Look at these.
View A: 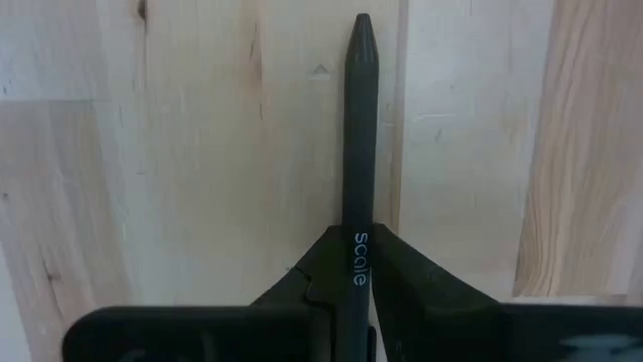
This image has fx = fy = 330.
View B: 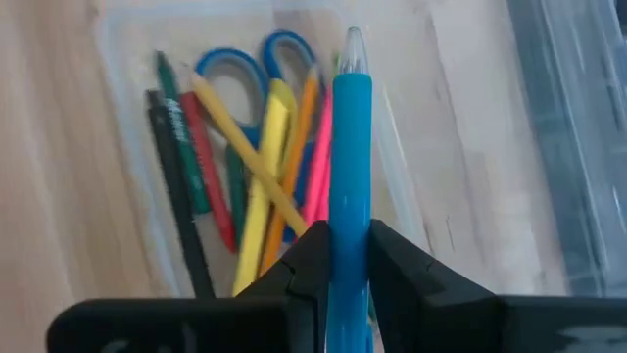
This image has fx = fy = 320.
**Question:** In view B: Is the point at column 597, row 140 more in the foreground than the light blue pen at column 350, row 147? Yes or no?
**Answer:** no

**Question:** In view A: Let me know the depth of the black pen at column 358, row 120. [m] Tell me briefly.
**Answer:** 0.096 metres from the camera.

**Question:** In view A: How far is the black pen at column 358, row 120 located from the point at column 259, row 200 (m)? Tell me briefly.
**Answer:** About 0.040 metres, straight-line.

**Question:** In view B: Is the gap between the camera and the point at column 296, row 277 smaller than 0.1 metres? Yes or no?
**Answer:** yes

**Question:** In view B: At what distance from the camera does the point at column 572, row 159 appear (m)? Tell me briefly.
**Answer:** That's 0.309 metres.

